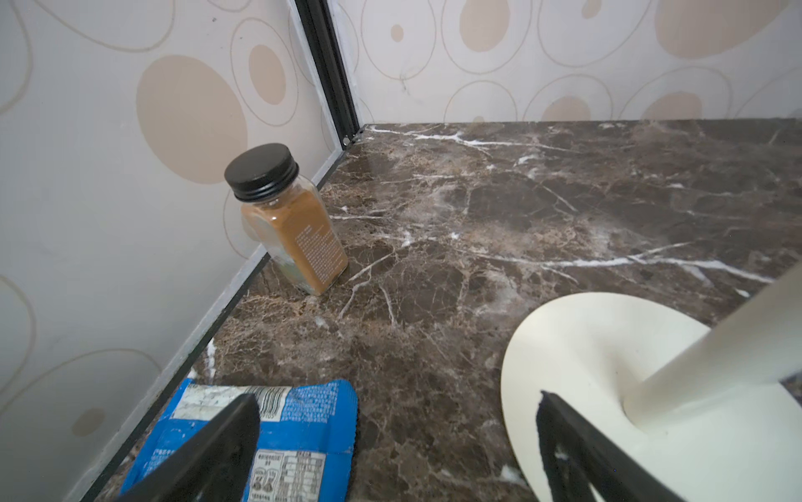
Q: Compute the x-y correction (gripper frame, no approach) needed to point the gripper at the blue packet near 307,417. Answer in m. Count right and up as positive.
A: -0.053, -0.067
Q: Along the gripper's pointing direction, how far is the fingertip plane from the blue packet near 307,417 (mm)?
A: 43
